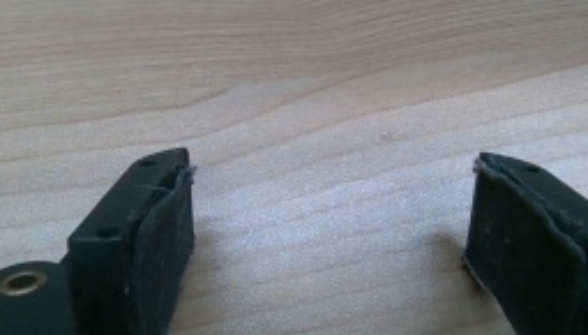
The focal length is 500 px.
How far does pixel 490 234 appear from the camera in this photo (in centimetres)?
8.6

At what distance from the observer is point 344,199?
113 mm

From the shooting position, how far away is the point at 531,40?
0.138 meters

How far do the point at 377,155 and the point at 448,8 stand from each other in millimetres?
55

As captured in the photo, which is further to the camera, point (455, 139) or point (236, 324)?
point (455, 139)

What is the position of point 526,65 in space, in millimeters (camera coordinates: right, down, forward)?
(62, -27, 134)

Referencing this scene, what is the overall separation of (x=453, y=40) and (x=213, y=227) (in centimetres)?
8.3

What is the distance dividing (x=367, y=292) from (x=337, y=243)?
0.012m

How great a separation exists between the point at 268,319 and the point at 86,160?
5.7 cm

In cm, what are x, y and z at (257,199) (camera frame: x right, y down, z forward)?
(-0.8, 0.7, 11.3)

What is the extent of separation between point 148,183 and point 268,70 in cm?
6.1

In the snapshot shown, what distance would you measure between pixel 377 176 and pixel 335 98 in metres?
0.024

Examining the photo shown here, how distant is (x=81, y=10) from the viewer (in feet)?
0.459

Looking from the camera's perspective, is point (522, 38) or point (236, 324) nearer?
point (236, 324)

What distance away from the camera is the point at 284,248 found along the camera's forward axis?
107mm

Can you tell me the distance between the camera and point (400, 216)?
0.112m

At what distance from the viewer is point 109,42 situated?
0.134 meters

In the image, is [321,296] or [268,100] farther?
[268,100]

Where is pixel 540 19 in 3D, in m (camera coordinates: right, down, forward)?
(0.070, -0.042, 0.142)

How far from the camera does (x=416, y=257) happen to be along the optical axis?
10.7 cm

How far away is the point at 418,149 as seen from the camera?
120 mm
